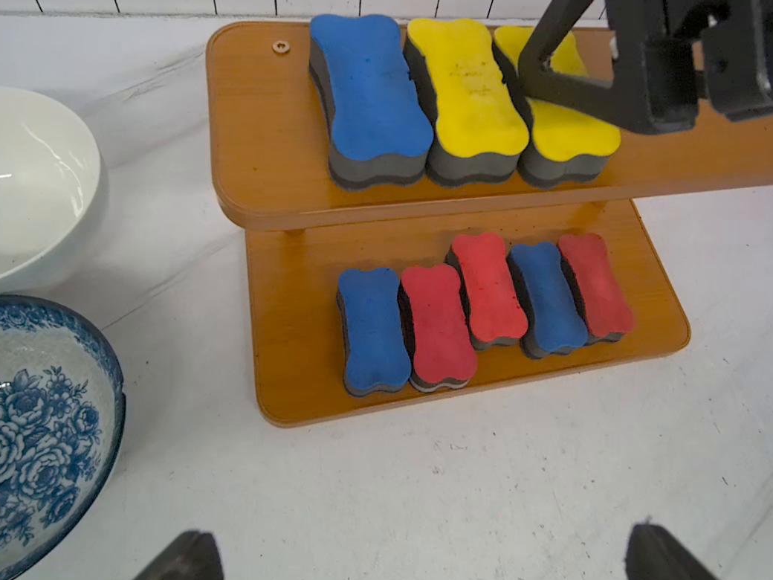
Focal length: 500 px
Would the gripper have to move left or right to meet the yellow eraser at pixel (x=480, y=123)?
right
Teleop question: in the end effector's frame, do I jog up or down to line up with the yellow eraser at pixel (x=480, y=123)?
up
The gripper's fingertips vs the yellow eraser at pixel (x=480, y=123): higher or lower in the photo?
lower
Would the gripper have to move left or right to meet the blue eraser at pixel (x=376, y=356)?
left
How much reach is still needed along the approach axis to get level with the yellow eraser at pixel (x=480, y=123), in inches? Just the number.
5.1
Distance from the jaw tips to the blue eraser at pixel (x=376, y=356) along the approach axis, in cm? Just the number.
16.5
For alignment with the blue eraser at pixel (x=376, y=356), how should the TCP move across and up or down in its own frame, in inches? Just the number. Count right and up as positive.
[-0.7, -3.2]
